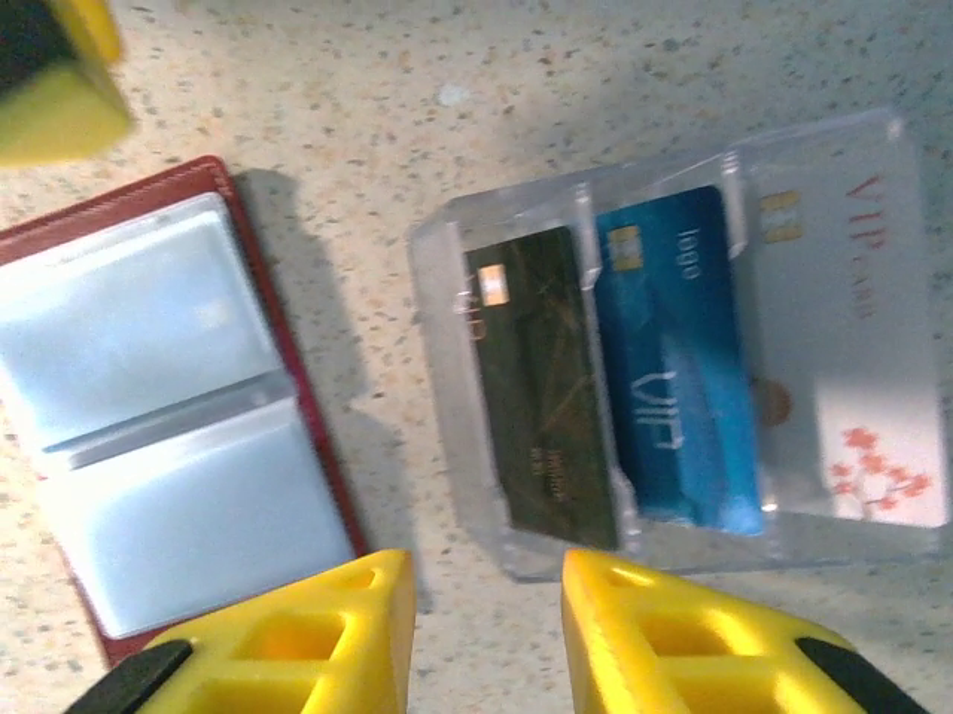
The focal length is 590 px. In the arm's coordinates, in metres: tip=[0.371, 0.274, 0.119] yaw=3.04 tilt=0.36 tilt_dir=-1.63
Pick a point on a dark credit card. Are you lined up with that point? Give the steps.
Dark credit card: at (527, 319)
Spot straight below the gripper: (491, 452)
Gap right in the picture: about 0.011 m
Gap up in the picture: about 0.040 m
Picture right, in the arm's axes = (cos(yaw), sin(yaw)) = (cos(3.04), sin(3.04)) = (-0.995, 0.101)
Picture up, in the arm's axes = (-sin(yaw), cos(yaw)) = (-0.101, -0.995)
Move = gap right * picture right + gap up * picture up = 0.011 * (-0.995, 0.101) + 0.040 * (-0.101, -0.995) = (-0.015, -0.039) m
Goal = tip + move = (0.371, 0.274) + (-0.015, -0.039) = (0.356, 0.235) m
Distance to move = sqrt((-0.015)^2 + (-0.039)^2) = 0.042 m
Lined up (within 0.02 m)? 0.042 >= 0.02, so no
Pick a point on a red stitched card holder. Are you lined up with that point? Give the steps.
Red stitched card holder: at (160, 402)
Spot straight below the gripper: (491, 452)
Gap right in the picture: about -0.110 m
Gap up in the picture: about 0.014 m
Picture right, in the arm's axes = (cos(yaw), sin(yaw)) = (cos(3.04), sin(3.04)) = (-0.995, 0.101)
Picture up, in the arm's axes = (-sin(yaw), cos(yaw)) = (-0.101, -0.995)
Move = gap right * picture right + gap up * picture up = -0.110 * (-0.995, 0.101) + 0.014 * (-0.101, -0.995) = (0.108, -0.025) m
Goal = tip + move = (0.371, 0.274) + (0.108, -0.025) = (0.479, 0.249) m
Distance to move = sqrt(0.108^2 + (-0.025)^2) = 0.111 m
Lined up (within 0.02 m)? 0.111 >= 0.02, so no
